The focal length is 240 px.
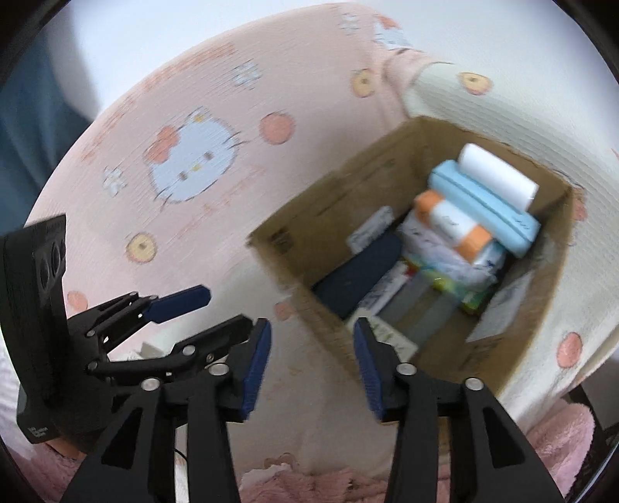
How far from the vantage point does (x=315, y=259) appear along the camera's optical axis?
0.926ft

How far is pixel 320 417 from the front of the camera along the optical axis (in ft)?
0.883

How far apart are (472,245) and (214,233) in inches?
16.86

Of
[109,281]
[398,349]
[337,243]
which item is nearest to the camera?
[398,349]

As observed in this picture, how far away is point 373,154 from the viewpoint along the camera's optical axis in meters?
0.247

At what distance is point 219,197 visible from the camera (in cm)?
40.7

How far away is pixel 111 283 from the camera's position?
0.379m

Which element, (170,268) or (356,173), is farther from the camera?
(170,268)

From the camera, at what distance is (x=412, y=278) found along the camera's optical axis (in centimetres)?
31.4

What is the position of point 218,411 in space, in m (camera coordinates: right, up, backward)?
(-0.027, -0.045, -0.056)

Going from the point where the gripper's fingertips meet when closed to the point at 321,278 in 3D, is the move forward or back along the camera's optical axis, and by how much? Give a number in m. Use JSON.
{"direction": "forward", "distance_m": 0.176}

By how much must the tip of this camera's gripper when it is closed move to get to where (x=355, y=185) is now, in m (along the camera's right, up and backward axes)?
(0.051, 0.119, -0.125)

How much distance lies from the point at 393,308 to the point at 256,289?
0.780ft

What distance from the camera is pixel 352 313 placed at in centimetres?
29.9

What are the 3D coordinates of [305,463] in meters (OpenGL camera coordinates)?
(-0.006, -0.276, -0.233)

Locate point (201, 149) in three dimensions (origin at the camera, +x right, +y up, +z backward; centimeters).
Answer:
(-18.8, 19.1, -35.1)

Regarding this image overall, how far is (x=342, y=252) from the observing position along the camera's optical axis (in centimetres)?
29.7

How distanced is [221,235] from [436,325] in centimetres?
40.2

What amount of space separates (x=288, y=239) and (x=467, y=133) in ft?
0.835

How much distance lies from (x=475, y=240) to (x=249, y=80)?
1.385ft

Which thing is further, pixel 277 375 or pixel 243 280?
pixel 243 280

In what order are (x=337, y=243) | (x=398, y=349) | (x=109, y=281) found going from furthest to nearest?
(x=109, y=281) > (x=337, y=243) > (x=398, y=349)

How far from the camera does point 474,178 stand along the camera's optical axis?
217 mm

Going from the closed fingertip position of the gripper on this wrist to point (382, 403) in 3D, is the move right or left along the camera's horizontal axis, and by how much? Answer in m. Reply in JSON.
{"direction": "right", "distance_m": 0.022}

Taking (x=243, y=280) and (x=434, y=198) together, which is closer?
(x=434, y=198)

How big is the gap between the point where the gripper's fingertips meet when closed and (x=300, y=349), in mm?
229

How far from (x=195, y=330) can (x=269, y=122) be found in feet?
1.344
